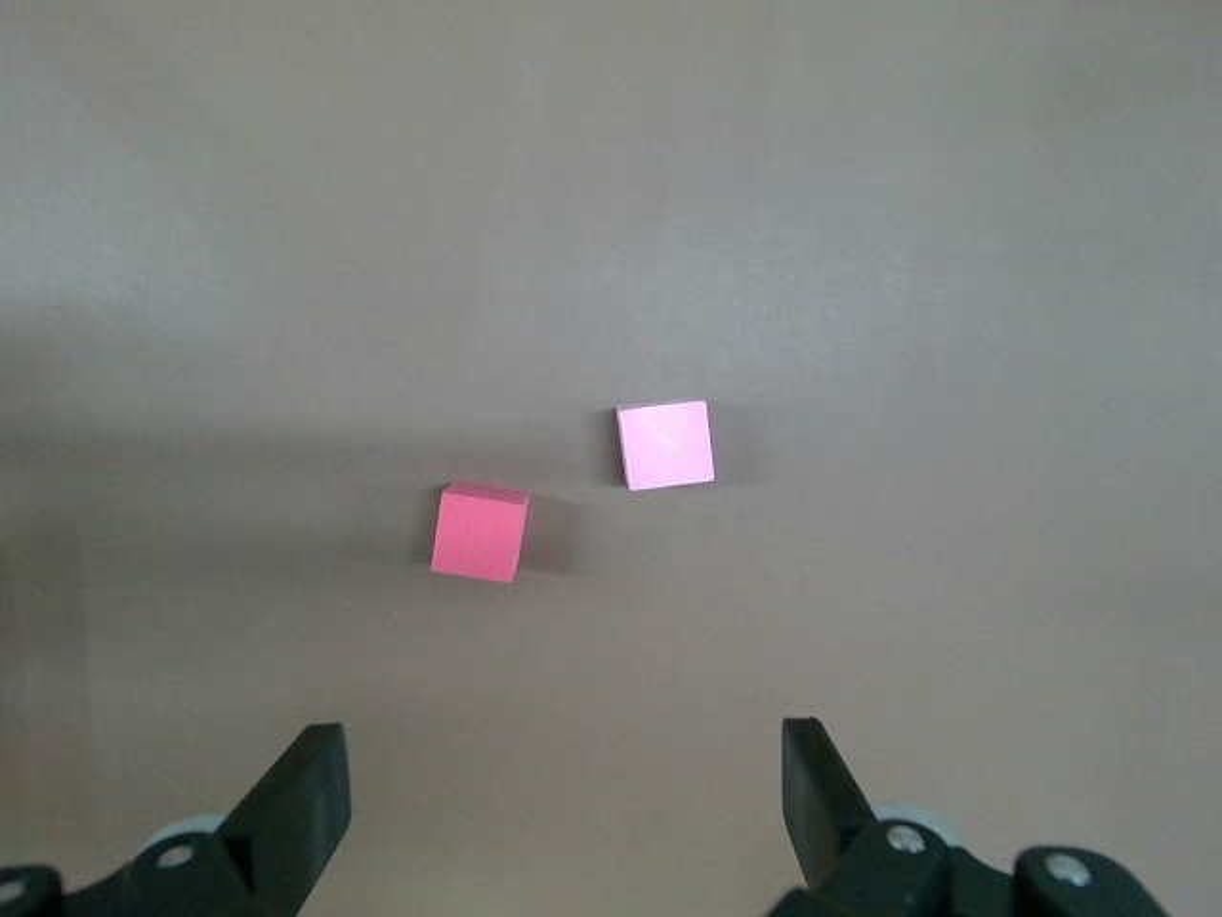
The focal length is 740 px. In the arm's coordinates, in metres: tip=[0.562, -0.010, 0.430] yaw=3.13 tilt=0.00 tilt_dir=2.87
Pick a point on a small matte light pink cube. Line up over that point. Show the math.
Small matte light pink cube: pixel (663, 438)
Where the gripper would land: (596, 473)
Error right in the image ≈ 0.050 m
Error up in the image ≈ 0.033 m
Image right, in the arm's axes = (cos(yaw), sin(yaw)) = (cos(3.13), sin(3.13)) = (-1.000, 0.012)
Image up, in the arm's axes = (-sin(yaw), cos(yaw)) = (-0.012, -1.000)
Move = error right × image right + error up × image up = 0.050 × (-1.000, 0.012) + 0.033 × (-0.012, -1.000) = (-0.050, -0.032) m
Goal = tip + move = (0.562, -0.010) + (-0.050, -0.032) = (0.512, -0.042) m
Length of the move = √((-0.050)² + (-0.032)²) = 0.059 m
Lined up already (within 0.02 m)? 0.059 ≥ 0.02, so no
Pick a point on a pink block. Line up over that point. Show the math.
Pink block: pixel (482, 520)
Where the gripper would land: (596, 473)
Error right in the image ≈ -0.083 m
Error up in the image ≈ -0.026 m
Image right, in the arm's axes = (cos(yaw), sin(yaw)) = (cos(3.13), sin(3.13)) = (-1.000, 0.012)
Image up, in the arm's axes = (-sin(yaw), cos(yaw)) = (-0.012, -1.000)
Move = error right × image right + error up × image up = -0.083 × (-1.000, 0.012) + (-0.026) × (-0.012, -1.000) = (0.083, 0.025) m
Goal = tip + move = (0.562, -0.010) + (0.083, 0.025) = (0.645, 0.015) m
Length of the move = √(0.083² + 0.025²) = 0.087 m
Lined up already (within 0.02 m)? 0.087 ≥ 0.02, so no
